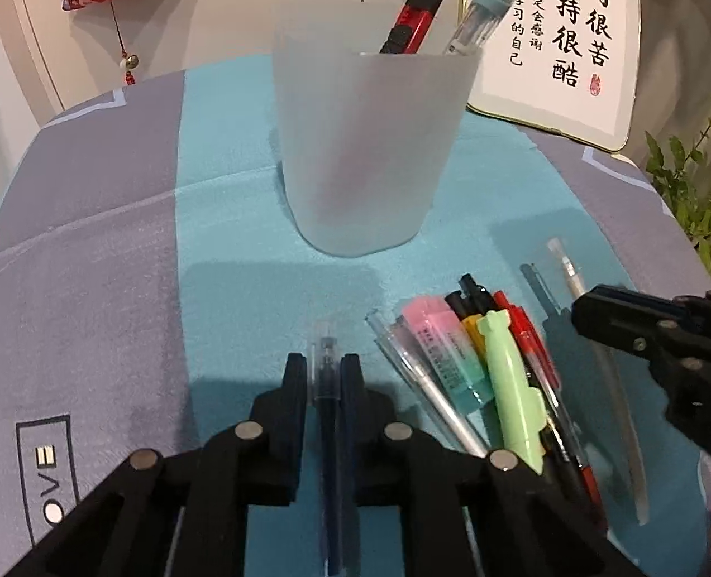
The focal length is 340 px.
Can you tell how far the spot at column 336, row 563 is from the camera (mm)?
Its depth is about 88 mm.
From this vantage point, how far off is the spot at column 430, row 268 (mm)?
Looks like 157 mm.
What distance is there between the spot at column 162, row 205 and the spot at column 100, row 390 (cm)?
Around 10.3 cm, point to point.
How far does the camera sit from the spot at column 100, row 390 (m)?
It's about 0.109 m away.
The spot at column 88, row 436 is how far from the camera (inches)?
I'd estimate 3.9 in.
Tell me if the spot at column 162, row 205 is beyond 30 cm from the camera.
no
